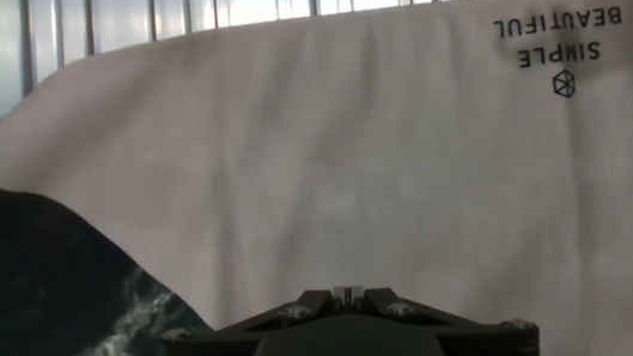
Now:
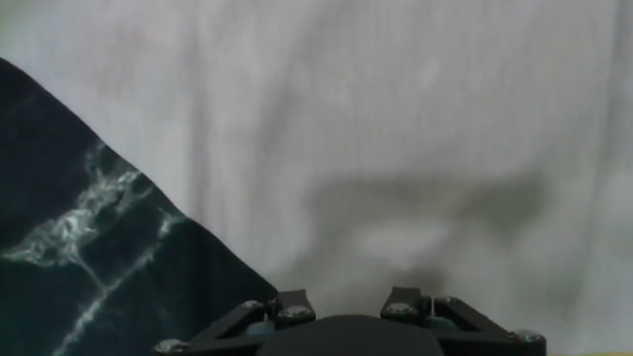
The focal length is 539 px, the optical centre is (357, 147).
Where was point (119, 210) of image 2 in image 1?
[153, 332]
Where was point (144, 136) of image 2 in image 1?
[176, 258]
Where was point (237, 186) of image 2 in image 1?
[260, 297]
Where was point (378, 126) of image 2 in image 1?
[382, 230]
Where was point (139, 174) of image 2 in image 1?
[172, 295]
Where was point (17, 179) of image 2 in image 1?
[61, 310]
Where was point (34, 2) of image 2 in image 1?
[87, 152]
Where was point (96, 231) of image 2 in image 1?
[131, 355]
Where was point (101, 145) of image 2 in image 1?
[138, 271]
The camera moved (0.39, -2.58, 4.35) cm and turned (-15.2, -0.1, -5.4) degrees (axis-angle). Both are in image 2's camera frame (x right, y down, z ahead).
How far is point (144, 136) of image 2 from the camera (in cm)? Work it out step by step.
Match in image 1: (176, 258)
Lens distortion: small
Without the rotation = (176, 258) rotated by (15.2, 0.1, 5.4) degrees = (177, 96)
Disparity in y = 96 - 136 = -40 px
Pixels from centre = 96 - 147 = -51 px
Depth = (focal length × move down - pixels from centre × move ahead) / disparity = (539 × (-2.58) - (-51) × 4.35) / (-40) = (-1390.62 - (-221.85)) / (-40) = -1168.77 / (-40) = 29.2 cm
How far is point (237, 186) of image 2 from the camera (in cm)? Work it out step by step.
Match in image 1: (260, 297)
Lens distortion: small
Without the rotation = (260, 297) rotated by (15.2, 0.1, 5.4) degrees = (258, 141)
Disparity in y = 141 - 186 = -45 px
Pixels from centre = 141 - 147 = -6 px
Depth = (focal length × move down - pixels from centre × move ahead) / disparity = (539 × (-2.58) - (-6) × 4.35) / (-45) = (-1390.62 - (-26.1)) / (-45) = -1364.52 / (-45) = 30.3 cm
